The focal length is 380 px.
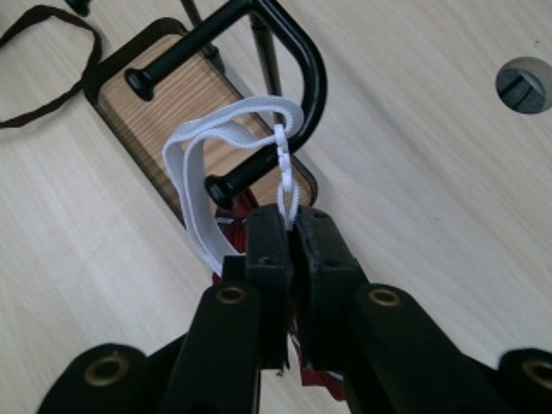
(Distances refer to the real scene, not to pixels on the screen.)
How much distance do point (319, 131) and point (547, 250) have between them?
0.636 feet

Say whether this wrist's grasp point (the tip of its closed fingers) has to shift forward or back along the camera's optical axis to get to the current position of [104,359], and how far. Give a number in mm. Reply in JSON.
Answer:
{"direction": "back", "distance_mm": 56}

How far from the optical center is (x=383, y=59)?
31.9cm

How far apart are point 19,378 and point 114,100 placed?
242 millimetres

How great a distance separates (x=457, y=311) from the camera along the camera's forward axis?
0.959ft

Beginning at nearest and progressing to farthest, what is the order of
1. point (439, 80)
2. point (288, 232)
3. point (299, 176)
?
point (288, 232) < point (299, 176) < point (439, 80)

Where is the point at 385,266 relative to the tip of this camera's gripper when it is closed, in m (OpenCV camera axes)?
(0.084, 0.038, 0.185)

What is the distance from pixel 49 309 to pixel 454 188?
13.47 inches

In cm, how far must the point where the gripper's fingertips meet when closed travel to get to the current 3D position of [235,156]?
19.5

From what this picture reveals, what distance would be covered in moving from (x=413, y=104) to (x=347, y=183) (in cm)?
8.5

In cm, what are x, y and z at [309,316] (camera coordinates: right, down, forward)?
(0.7, 2.3, 7.9)

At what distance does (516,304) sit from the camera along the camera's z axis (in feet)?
0.96

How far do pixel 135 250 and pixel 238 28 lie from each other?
0.689 ft

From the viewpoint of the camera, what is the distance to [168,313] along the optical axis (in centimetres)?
29.4

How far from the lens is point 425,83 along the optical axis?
31.6cm

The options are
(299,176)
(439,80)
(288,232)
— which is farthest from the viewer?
(439,80)

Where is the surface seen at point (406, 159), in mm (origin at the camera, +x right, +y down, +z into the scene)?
(103, -38, 308)

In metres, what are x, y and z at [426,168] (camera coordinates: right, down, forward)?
(0.119, -0.031, 0.307)

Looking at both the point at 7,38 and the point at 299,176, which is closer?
the point at 299,176

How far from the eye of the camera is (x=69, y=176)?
309mm

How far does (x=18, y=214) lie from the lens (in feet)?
1.00

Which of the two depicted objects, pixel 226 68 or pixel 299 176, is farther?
pixel 226 68

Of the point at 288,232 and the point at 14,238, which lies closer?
the point at 288,232

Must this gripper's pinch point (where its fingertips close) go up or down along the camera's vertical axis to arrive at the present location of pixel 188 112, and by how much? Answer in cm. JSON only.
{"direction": "up", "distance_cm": 8.6}

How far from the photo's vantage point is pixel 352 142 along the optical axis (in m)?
0.31

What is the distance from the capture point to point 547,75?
31.6 cm

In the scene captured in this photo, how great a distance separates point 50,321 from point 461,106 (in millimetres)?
379
